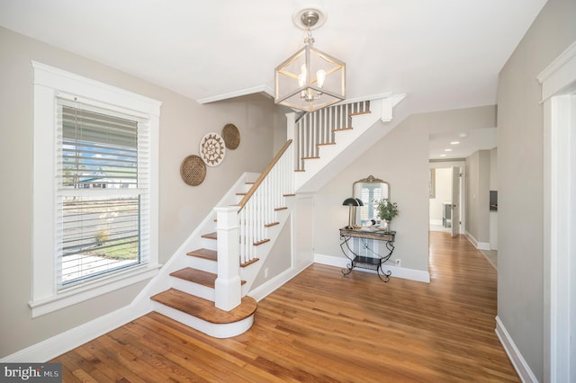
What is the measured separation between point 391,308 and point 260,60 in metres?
3.07

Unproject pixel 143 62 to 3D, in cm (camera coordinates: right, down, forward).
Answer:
(-136, -122, 225)

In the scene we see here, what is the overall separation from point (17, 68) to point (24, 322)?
1.96 m

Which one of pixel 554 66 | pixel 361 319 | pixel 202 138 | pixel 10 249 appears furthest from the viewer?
pixel 202 138

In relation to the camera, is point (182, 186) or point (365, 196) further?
point (365, 196)

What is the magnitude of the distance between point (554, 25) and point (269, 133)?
3.86 meters

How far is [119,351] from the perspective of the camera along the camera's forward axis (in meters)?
2.07

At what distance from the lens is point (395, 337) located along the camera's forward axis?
7.52 feet

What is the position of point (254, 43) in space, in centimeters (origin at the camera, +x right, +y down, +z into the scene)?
(-27, -118, 189)

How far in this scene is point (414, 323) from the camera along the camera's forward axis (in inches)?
100

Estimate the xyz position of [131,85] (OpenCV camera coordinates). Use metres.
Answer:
(-1.64, -1.11, 2.50)

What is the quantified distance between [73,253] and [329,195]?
3.60 m

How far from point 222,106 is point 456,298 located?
4.19 m

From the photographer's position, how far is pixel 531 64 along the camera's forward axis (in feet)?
5.62

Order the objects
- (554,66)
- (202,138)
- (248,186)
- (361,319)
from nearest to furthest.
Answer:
(554,66) → (361,319) → (202,138) → (248,186)

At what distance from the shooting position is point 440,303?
2.98 m

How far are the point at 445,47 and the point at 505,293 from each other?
2.24m

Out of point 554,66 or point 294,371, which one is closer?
point 554,66

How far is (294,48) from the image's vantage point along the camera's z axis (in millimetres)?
1943

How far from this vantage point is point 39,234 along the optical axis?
192 cm

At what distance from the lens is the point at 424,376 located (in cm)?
182

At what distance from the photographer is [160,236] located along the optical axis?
2801 mm

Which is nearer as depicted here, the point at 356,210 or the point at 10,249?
the point at 10,249
